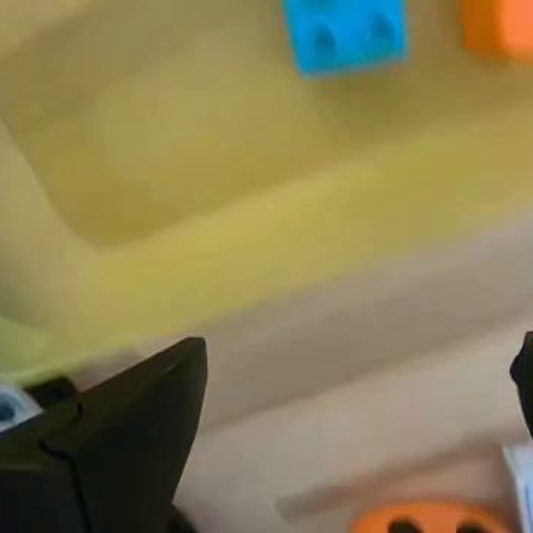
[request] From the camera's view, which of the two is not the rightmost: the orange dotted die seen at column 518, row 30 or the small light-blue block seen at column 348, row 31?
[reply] the small light-blue block
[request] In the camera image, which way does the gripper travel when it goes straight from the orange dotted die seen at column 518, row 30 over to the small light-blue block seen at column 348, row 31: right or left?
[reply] left
